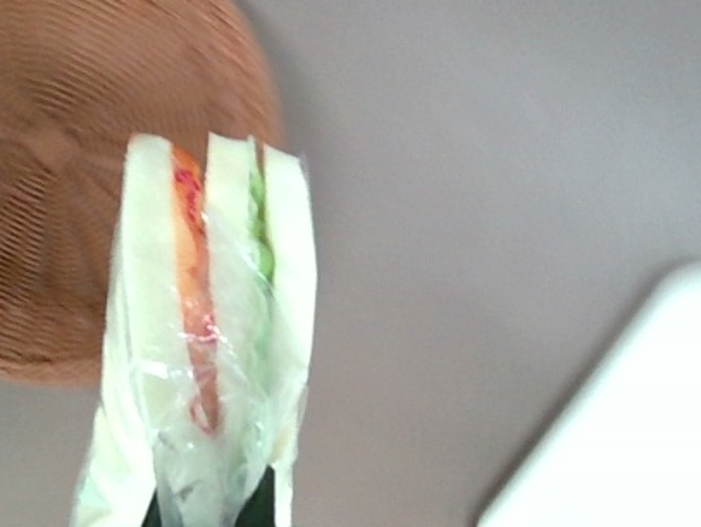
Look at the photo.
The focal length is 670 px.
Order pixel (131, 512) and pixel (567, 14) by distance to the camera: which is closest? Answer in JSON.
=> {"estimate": "pixel (131, 512)"}
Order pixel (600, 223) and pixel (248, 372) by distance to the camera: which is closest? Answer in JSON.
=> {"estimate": "pixel (248, 372)"}
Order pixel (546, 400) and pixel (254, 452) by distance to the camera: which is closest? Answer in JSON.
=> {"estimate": "pixel (254, 452)"}
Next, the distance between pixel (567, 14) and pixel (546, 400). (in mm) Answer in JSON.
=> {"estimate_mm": 253}
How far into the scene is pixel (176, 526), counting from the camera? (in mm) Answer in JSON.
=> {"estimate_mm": 126}
